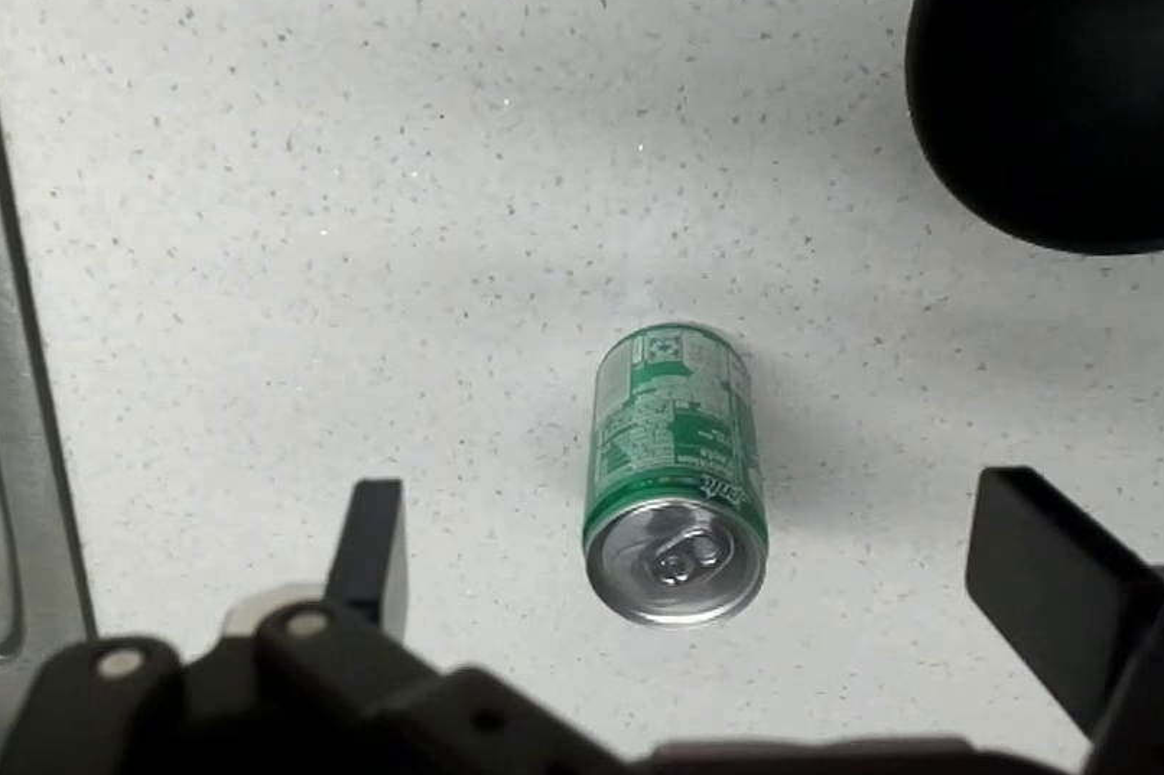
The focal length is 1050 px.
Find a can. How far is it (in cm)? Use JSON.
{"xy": [676, 465], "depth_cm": 31.8}
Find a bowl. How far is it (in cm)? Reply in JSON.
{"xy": [1147, 64], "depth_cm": 30.5}
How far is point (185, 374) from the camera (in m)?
0.432
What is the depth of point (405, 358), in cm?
41.4
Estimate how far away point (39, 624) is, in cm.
52.9
